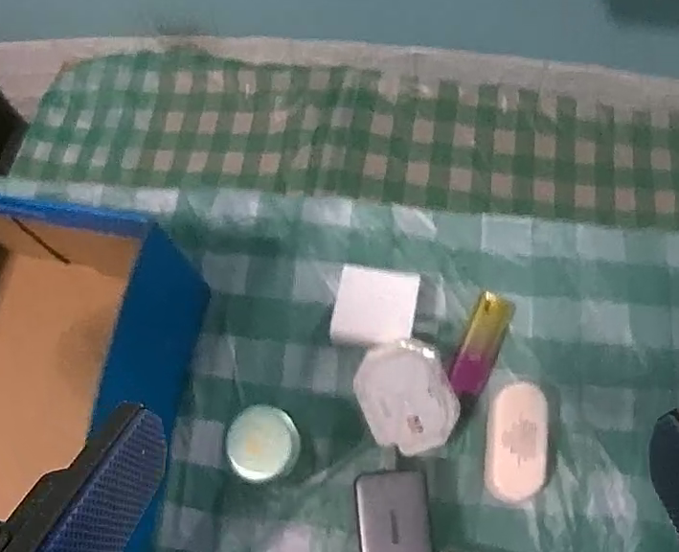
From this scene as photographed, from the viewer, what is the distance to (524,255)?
0.389m

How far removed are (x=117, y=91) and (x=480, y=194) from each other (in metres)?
0.622

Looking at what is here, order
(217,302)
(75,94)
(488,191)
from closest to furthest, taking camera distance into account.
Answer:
(217,302) → (488,191) → (75,94)

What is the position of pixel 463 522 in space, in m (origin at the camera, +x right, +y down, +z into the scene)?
(0.071, 0.150, 0.331)

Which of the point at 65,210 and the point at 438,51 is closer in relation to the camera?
the point at 65,210

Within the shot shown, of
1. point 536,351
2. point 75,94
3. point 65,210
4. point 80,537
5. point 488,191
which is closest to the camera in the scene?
point 80,537

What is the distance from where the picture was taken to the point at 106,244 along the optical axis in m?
0.357

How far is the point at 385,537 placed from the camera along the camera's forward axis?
0.301m

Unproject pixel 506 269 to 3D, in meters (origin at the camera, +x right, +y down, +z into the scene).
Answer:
(0.112, -0.004, 0.387)

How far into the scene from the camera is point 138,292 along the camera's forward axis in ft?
0.997

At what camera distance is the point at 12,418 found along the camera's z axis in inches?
15.23

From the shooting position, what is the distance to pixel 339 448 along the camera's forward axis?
35.7 centimetres

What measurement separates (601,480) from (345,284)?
8.04 inches

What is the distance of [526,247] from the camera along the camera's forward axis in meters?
0.391

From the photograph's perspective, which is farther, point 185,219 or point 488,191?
point 488,191

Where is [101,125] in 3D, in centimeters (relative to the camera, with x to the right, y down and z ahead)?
(-40.5, -24.6, 91.3)

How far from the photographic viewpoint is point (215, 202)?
43.0 cm

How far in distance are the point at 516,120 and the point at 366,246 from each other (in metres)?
0.507

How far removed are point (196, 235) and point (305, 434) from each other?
0.164 metres

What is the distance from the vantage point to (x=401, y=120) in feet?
2.696

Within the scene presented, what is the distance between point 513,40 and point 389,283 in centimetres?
55.4

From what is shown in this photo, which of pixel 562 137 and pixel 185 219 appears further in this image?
pixel 562 137

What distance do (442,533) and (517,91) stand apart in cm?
67.6
